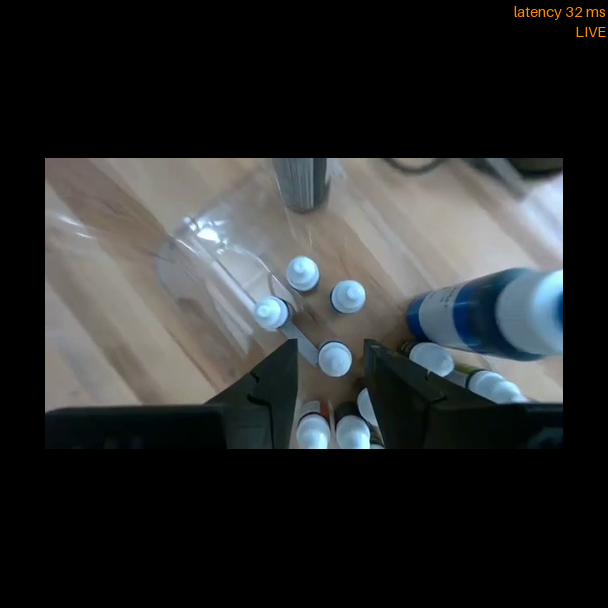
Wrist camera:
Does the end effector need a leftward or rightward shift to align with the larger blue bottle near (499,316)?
Right
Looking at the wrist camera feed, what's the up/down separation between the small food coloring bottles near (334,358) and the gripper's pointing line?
Down by 20 mm
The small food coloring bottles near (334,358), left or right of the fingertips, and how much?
Right by 3 mm
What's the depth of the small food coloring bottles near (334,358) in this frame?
Roughly 137 mm
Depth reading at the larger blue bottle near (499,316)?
Roughly 91 mm
